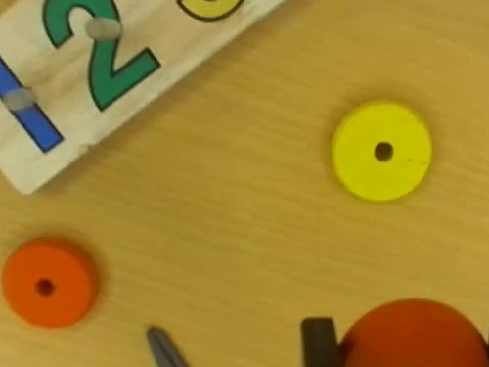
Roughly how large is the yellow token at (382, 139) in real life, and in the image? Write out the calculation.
Real size ≈ 3.6 cm
Opposite edges: (382, 101), (382, 201)
Size in pixels = 201 − 101 = 100 px
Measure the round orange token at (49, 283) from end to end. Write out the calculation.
Real size ≈ 3.7 cm
Opposite edges: (2, 283), (96, 283)
Size in pixels = 96 − 2 = 94 px
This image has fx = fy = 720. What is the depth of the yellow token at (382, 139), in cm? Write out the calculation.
Depth = focal length × real size ÷ size in pixels = 720 × 3.6 ÷ 100 = 25.9 cm
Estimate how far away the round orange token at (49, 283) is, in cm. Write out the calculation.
Depth = focal length × real size ÷ size in pixels = 720 × 3.7 ÷ 94 = 28.3 cm
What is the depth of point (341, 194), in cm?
27.6
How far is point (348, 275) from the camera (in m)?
0.29
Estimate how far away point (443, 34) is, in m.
0.26
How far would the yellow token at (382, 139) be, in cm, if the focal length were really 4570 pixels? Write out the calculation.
Depth = focal length × real size ÷ size in pixels = 4570 × 3.6 ÷ 100 = 164.5 cm
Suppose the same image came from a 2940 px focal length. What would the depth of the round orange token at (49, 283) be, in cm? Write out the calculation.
Depth = focal length × real size ÷ size in pixels = 2940 × 3.7 ÷ 94 = 115.7 cm
